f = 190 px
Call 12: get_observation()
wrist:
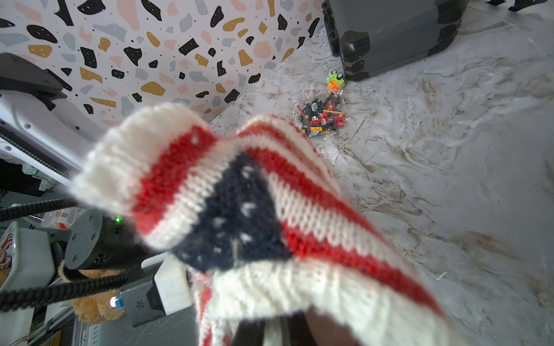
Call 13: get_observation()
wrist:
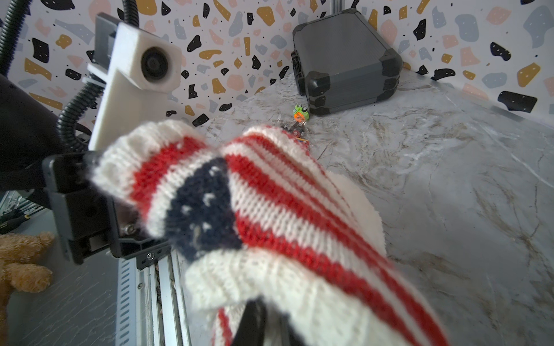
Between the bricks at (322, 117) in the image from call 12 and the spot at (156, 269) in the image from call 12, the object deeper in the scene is the bricks at (322, 117) in the image from call 12.
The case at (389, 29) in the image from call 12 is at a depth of 37.3 centimeters.
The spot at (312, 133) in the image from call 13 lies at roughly 49.5 centimeters from the camera.
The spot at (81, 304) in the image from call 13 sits 38.6 centimeters from the camera.
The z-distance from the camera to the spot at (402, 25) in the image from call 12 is 36.7 centimeters.
